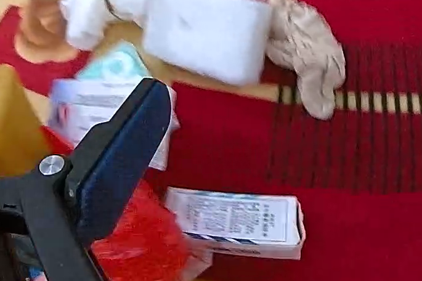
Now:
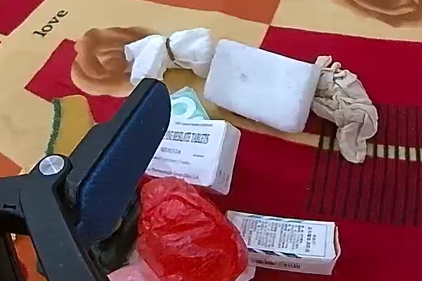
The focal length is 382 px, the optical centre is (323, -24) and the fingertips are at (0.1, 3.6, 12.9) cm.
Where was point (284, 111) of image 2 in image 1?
[233, 60]
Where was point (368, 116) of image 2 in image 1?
[332, 60]
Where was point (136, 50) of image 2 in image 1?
[71, 5]
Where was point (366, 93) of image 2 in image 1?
[330, 32]
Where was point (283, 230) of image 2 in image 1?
[234, 210]
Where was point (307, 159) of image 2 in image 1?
[263, 116]
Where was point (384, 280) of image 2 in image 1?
[365, 261]
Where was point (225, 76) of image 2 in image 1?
[164, 24]
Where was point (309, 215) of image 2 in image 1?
[266, 188]
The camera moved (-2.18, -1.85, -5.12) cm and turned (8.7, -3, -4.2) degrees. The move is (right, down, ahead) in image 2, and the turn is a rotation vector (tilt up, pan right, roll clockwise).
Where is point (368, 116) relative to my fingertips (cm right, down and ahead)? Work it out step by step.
Match in image 1: (332, 60)
Lens distortion: too large to triangulate
Depth ≈ 27.9 cm
Right of the camera ≈ 3.4 cm
Down from the camera ≈ 10.8 cm
Offset = (right, down, depth) - fingertips = (3.4, 10.8, 27.9) - (0.1, 3.6, 12.9) = (3.3, 7.2, 15.0) cm
Would closing now pinch that exact spot? no
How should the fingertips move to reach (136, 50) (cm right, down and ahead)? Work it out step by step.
Match in image 1: (71, 5)
Lens distortion: too large to triangulate
Depth ≈ 31.8 cm
Right of the camera ≈ -17.3 cm
Down from the camera ≈ 6.8 cm
Offset = (right, down, depth) - fingertips = (-17.3, 6.8, 31.8) - (0.1, 3.6, 12.9) = (-17.4, 3.2, 18.9) cm
Would closing now pinch that exact spot? no
